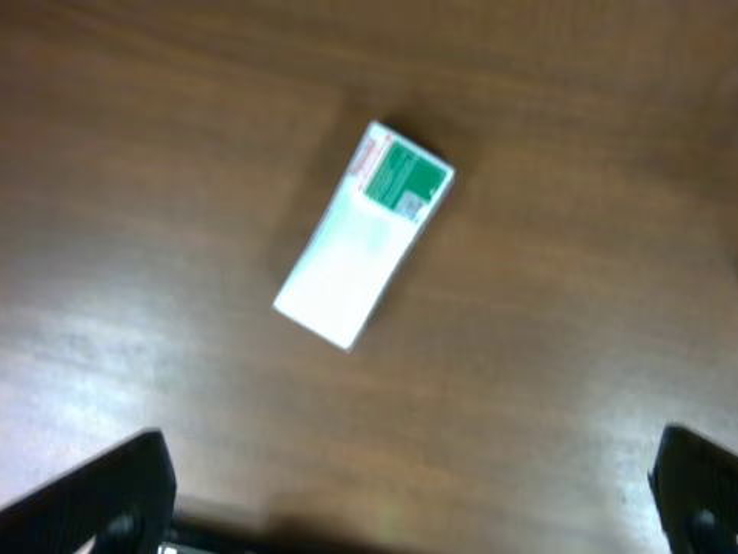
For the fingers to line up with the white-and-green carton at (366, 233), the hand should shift 29 millimeters to the left.
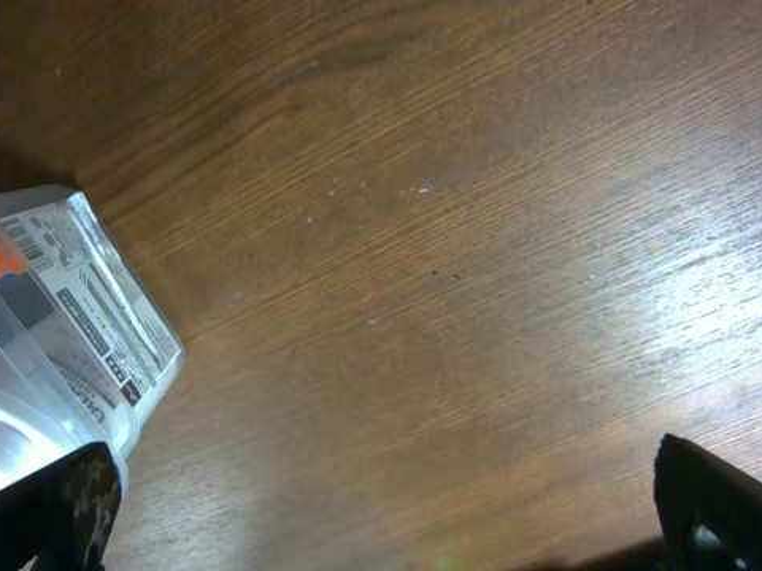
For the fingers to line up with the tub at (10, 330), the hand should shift 120 millimeters to the left.
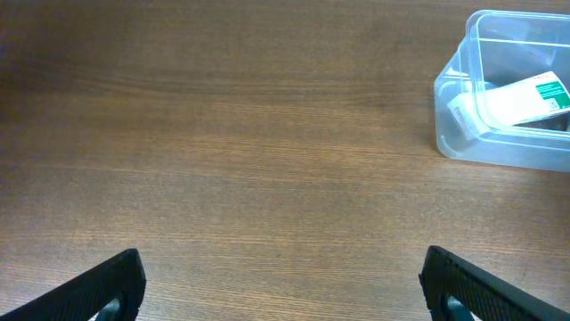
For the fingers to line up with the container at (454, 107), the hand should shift 184 millimeters to the right.
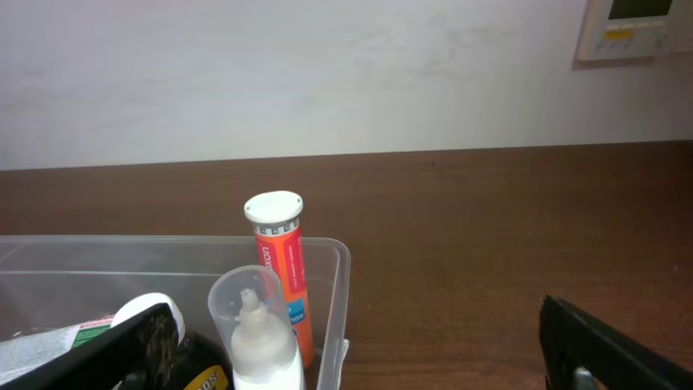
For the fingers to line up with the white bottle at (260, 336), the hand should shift 36 millimeters to the left.
